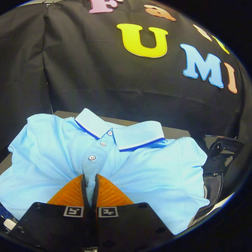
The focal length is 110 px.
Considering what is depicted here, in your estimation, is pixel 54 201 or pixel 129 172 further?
pixel 129 172

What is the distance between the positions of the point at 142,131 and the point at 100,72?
56.5 cm

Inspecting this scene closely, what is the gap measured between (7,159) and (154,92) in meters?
0.79

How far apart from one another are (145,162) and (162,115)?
2.206ft

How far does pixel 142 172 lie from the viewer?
0.15m

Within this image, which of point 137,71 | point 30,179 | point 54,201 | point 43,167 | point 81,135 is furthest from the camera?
point 137,71

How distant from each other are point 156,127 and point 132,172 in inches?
4.04

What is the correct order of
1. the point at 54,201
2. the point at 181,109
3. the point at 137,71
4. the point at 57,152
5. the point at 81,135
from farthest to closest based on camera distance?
the point at 181,109 > the point at 137,71 > the point at 81,135 > the point at 57,152 > the point at 54,201

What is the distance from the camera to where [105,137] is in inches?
7.97

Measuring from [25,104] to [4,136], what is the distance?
0.743 feet

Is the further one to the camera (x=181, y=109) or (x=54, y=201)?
(x=181, y=109)

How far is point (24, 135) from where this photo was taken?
0.529ft

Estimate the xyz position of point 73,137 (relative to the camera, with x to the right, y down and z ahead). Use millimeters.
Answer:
(-91, 24, 183)

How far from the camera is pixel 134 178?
14.1 centimetres

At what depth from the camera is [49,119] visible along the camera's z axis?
0.654 feet

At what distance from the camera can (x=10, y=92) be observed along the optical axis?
0.29m

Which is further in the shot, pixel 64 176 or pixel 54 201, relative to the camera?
pixel 64 176

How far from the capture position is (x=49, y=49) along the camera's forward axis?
1.264ft

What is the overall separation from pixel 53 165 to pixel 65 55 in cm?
66.1

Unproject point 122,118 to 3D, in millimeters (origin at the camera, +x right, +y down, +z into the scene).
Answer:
(-22, -59, 779)

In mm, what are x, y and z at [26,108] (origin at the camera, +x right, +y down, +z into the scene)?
(-497, -112, 400)

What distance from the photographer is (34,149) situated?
147 mm

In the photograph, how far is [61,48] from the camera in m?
0.42
